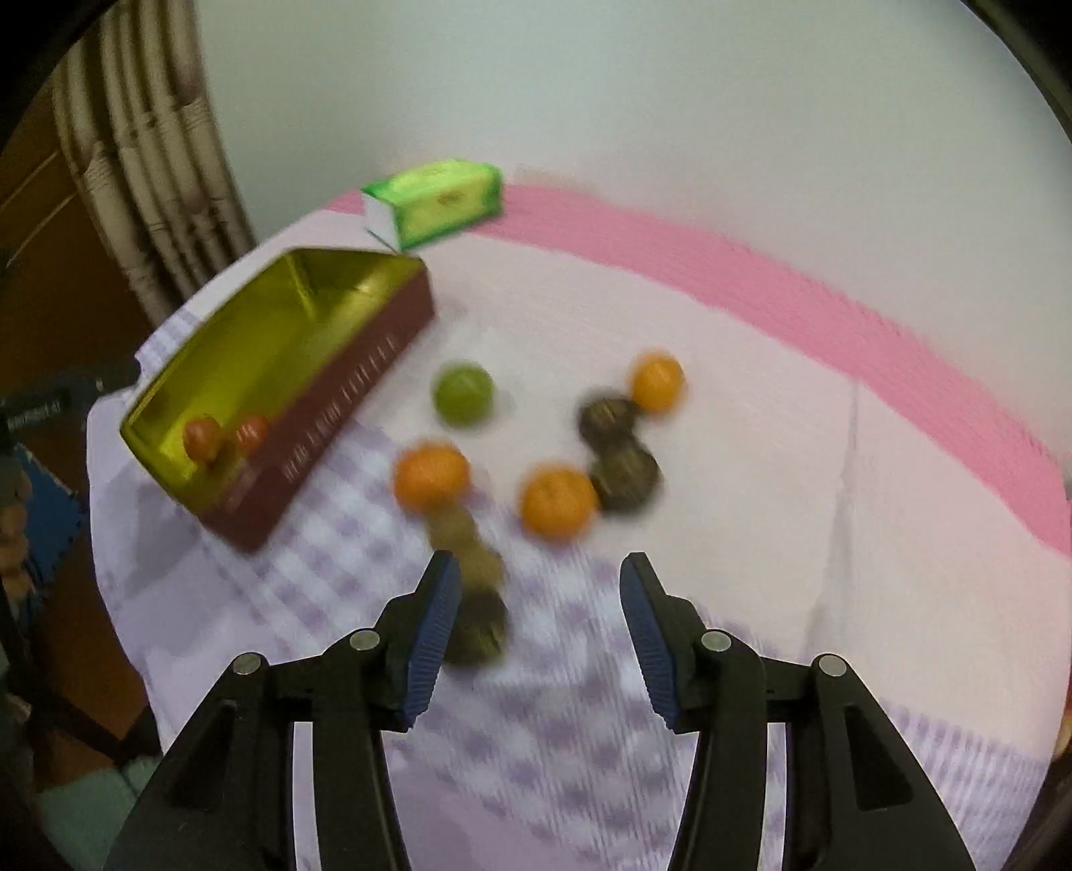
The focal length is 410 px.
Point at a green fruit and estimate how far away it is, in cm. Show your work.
Location: (463, 394)
Edge pixels: (463, 362), (463, 429)
Span in the image = 429 - 362 = 67 px
Real span ~ 4.0 cm
Depth = focal length * real span / span in the image = 410 * 4.0 / 67 = 24.5 cm
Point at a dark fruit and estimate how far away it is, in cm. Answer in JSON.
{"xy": [478, 628], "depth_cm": 15.9}
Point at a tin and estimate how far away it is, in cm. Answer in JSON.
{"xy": [269, 376], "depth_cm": 28.4}
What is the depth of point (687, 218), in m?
0.404
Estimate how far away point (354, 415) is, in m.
0.258
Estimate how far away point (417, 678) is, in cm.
7.2
